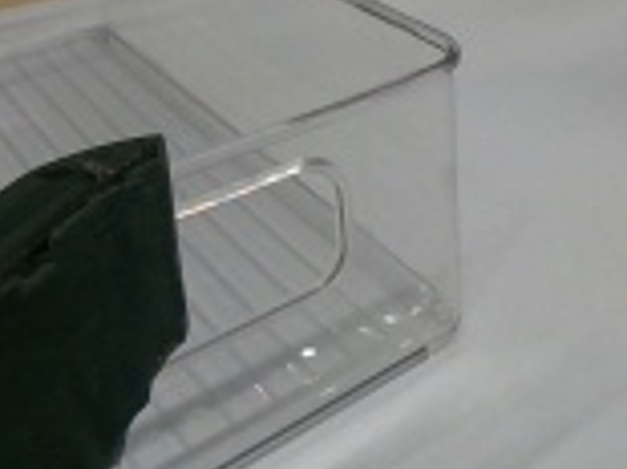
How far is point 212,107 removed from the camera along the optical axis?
0.326m

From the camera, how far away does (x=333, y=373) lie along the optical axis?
0.207 m

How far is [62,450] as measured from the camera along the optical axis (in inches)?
3.11

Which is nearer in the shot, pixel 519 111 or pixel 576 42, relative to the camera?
pixel 519 111

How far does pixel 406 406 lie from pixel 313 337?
0.030m

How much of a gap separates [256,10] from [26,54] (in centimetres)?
16.6

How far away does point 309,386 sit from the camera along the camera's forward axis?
0.205m

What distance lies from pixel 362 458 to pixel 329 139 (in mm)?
73

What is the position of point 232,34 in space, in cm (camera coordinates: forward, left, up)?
(27.9, 2.4, 6.2)

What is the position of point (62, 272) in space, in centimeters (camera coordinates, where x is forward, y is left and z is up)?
(7.8, 1.9, -0.3)

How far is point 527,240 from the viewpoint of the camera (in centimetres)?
25.1

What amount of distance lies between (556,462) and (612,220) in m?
0.091

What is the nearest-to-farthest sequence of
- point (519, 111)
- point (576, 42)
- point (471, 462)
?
point (471, 462) → point (519, 111) → point (576, 42)

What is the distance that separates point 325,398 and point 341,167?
0.061m

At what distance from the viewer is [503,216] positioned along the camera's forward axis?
0.861 ft

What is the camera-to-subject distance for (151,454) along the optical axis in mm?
194

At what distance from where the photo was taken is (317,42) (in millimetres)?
232

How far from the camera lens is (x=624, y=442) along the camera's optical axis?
19.0 centimetres

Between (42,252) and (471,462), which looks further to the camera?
(471,462)

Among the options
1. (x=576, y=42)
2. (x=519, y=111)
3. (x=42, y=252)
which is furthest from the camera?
(x=576, y=42)

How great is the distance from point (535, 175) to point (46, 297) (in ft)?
0.731

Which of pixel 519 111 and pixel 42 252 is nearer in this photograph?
pixel 42 252

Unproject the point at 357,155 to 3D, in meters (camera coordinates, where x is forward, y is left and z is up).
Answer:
(0.176, -0.009, 0.016)
